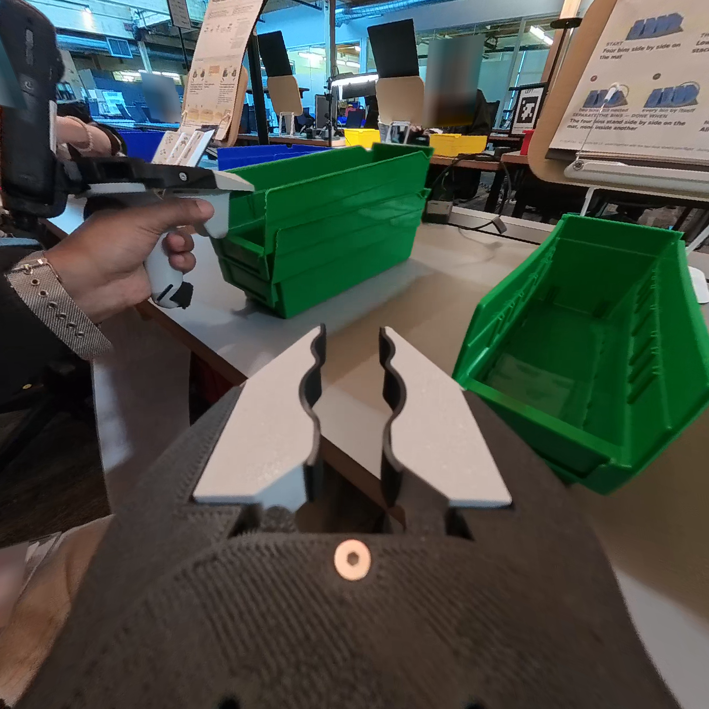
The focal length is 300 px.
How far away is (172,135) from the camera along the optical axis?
1.075m

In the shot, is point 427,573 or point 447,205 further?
point 447,205

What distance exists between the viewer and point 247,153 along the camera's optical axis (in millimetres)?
830

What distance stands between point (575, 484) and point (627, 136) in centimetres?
43.7

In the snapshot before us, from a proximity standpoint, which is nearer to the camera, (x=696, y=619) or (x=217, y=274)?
(x=696, y=619)

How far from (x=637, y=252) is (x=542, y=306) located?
100 mm

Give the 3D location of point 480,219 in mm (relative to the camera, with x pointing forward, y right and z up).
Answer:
(697, 296, 317)

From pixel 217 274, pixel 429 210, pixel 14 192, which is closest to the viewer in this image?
pixel 14 192

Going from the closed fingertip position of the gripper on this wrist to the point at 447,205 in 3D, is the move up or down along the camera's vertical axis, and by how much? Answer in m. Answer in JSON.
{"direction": "up", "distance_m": 0.332}

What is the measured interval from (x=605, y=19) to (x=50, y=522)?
154.5cm

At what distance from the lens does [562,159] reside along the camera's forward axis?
406 mm

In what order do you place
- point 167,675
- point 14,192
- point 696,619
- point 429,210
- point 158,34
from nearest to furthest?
point 167,675 → point 696,619 → point 14,192 → point 429,210 → point 158,34

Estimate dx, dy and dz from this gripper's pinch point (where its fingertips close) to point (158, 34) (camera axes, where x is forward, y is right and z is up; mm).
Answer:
(4699, -3195, 5210)

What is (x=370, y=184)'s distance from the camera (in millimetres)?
331

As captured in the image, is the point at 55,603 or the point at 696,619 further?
the point at 55,603

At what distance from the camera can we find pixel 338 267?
361mm

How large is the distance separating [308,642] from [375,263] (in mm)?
411

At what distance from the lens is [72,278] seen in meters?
0.220

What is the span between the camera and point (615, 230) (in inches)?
12.54

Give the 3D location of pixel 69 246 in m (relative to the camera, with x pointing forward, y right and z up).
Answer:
(0.218, -0.208, 0.079)

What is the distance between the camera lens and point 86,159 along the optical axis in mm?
203

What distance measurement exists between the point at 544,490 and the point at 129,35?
25.963 feet

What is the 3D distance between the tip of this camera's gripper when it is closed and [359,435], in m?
0.100

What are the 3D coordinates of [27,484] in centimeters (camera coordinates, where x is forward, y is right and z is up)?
(92.1, -101.2, -40.3)

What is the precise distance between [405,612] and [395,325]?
0.306 meters

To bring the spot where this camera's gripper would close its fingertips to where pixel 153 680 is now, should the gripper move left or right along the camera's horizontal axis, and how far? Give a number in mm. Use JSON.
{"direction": "left", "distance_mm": 26}

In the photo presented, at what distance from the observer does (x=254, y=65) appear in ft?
4.156
